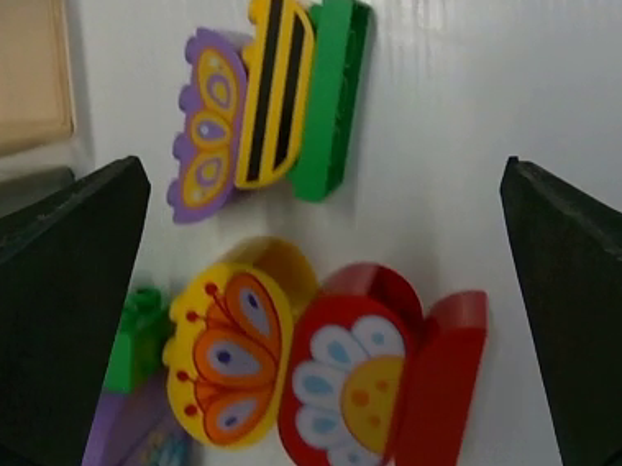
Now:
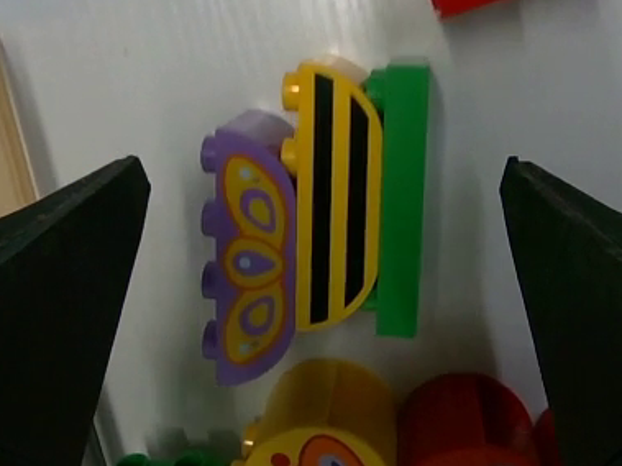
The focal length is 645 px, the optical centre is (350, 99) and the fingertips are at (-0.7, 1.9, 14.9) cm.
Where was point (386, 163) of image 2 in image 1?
[314, 66]
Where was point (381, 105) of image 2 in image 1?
[316, 22]
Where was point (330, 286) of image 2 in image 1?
[263, 154]
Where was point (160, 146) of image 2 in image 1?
[165, 52]
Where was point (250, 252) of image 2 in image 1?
[209, 122]
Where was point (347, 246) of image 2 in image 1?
[279, 126]
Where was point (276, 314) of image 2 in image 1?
[222, 171]
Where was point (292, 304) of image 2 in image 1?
[235, 165]
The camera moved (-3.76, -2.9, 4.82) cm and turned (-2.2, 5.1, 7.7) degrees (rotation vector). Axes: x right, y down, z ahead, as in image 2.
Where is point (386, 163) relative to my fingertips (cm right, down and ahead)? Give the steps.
In image 1: (314, 66)
Lens distortion: small
Without the rotation = (314, 66) rotated by (2.2, -5.1, -7.7) degrees = (250, 50)
Parallax in x = 250 - 386 = -136 px
Pixels from centre = 250 - 350 = -100 px
Depth = (focal length * move right - pixels from centre * move ahead) / parallax = (645 * (-3.76) - (-100) * 4.82) / (-136) = (-2425.2 - (-482)) / (-136) = -1943.2 / (-136) = 14.3 cm
Right of the camera = (x - centre x) * depth / focal length = (386 - 350) * 14.3 / 645 = 0.8 cm
Down from the camera = (y - centre y) * depth / focal length = (163 - 99) * 14.3 / 645 = 1.4 cm
From the fingertips = (right, down, depth) - fingertips = (0.8, 1.4, 14.3) - (-0.7, 1.9, 14.9) = (1.5, -0.5, -0.6) cm
Between the fingers? yes
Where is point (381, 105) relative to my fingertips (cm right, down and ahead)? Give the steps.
In image 1: (316, 22)
Lens distortion: small
Without the rotation = (316, 22) rotated by (2.2, -5.1, -7.7) degrees = (246, 5)
Parallax in x = 246 - 381 = -135 px
Pixels from centre = 246 - 350 = -104 px
Depth = (focal length * move right - pixels from centre * move ahead) / parallax = (645 * (-3.76) - (-104) * 4.82) / (-135) = (-2425.2 - (-501.28)) / (-135) = -1923.92 / (-135) = 14.3 cm
Right of the camera = (x - centre x) * depth / focal length = (381 - 350) * 14.3 / 645 = 0.7 cm
Down from the camera = (y - centre y) * depth / focal length = (105 - 99) * 14.3 / 645 = 0.1 cm
From the fingertips = (right, down, depth) - fingertips = (0.7, 0.1, 14.3) - (-0.7, 1.9, 14.9) = (1.4, -1.8, -0.6) cm
Between the fingers? maybe
